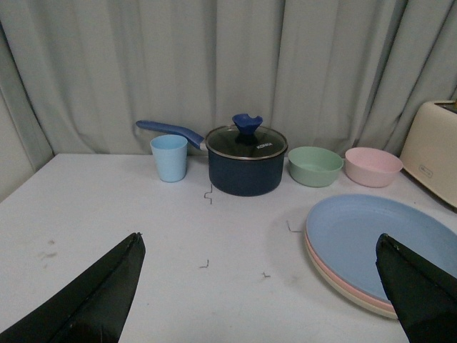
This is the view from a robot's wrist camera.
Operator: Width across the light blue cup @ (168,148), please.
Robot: 6.5 centimetres
